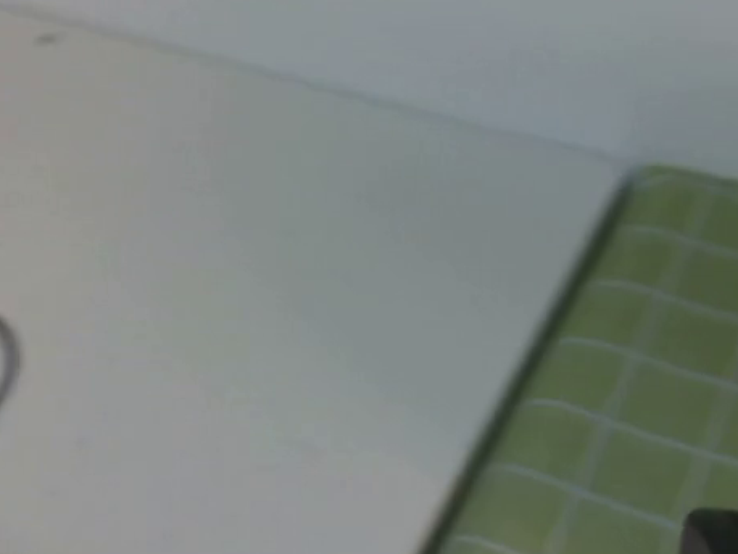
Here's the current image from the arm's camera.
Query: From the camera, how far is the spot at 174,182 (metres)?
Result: 0.719
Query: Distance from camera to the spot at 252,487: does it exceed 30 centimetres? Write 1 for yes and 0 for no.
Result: 1
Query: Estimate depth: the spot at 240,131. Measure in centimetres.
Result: 74.4
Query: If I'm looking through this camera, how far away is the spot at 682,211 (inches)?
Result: 24.0
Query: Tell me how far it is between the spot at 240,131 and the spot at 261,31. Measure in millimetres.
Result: 79
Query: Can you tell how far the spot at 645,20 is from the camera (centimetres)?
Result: 56.3
